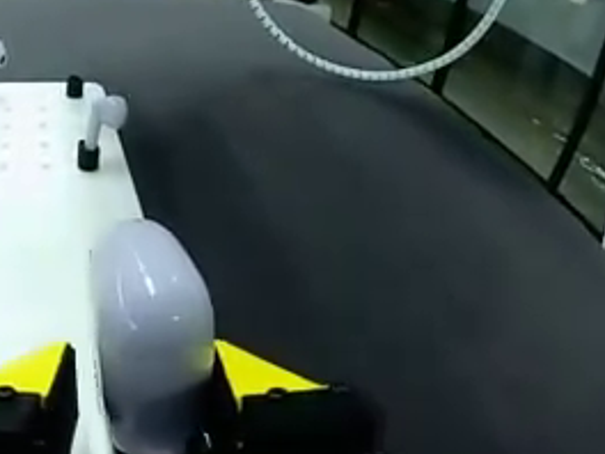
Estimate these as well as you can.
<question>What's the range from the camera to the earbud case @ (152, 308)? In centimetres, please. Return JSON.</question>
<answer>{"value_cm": 8.4}</answer>
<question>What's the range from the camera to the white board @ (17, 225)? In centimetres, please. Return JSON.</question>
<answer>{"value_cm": 16.4}</answer>
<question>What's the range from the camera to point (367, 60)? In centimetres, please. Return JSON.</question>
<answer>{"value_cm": 51.0}</answer>
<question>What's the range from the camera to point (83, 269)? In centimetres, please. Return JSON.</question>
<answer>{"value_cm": 15.9}</answer>
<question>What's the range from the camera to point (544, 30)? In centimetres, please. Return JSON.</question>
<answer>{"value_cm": 224.6}</answer>
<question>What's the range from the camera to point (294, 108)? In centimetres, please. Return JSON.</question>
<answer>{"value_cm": 34.3}</answer>
